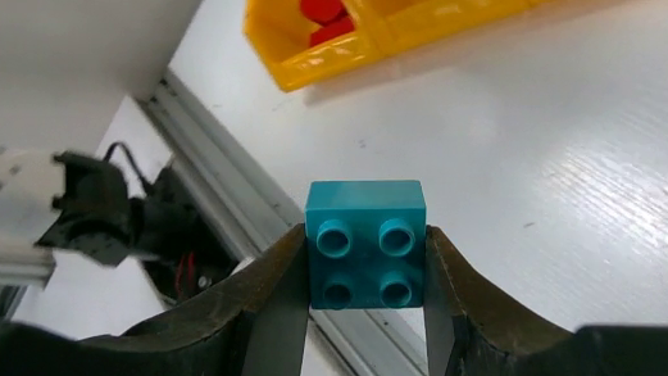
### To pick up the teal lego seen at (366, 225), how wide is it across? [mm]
30

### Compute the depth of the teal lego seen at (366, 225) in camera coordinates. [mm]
130

